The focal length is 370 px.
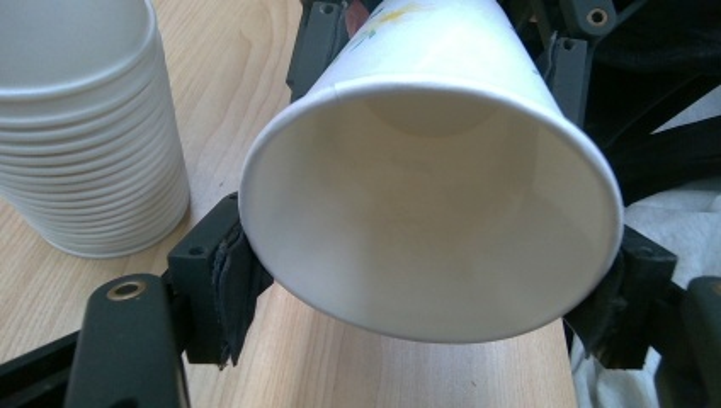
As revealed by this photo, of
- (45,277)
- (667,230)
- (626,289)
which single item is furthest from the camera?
(667,230)

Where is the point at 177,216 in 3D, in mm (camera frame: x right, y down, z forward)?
(-96, 6, 194)

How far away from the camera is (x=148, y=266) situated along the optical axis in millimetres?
182

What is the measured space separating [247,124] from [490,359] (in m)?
0.207

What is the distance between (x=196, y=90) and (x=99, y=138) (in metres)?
0.142

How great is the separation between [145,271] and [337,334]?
0.100 m

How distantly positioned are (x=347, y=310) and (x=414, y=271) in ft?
0.064

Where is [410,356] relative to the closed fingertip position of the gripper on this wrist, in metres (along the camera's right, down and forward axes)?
(0.016, 0.078, 0.081)

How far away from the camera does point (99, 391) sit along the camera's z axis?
1.77 inches

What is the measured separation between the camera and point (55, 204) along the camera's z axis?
13.8 centimetres

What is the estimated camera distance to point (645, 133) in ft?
1.069

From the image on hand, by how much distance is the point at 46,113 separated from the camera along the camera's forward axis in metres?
0.106

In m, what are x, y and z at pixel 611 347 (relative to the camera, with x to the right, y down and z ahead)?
(0.049, 0.028, 0.072)

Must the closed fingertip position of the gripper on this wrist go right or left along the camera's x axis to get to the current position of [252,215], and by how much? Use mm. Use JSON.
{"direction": "left", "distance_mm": 32}

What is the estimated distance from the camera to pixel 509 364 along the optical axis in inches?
8.06

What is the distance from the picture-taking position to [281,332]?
0.182m

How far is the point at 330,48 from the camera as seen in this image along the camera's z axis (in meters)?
0.092

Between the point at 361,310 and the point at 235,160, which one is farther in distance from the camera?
the point at 235,160

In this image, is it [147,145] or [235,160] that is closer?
[147,145]

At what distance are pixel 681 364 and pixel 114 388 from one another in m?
0.086

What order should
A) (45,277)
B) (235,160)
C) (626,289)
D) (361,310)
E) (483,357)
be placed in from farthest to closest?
1. (235,160)
2. (483,357)
3. (45,277)
4. (361,310)
5. (626,289)

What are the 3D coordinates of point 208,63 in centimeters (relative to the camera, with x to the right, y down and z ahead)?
(-11.0, -10.2, 26.6)

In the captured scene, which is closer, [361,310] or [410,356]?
[361,310]

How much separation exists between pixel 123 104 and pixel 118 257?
94 millimetres

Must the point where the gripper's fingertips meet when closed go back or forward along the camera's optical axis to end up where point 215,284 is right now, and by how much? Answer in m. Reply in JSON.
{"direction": "back", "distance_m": 0.043}

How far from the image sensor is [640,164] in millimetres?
318

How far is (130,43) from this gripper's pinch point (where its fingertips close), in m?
0.097
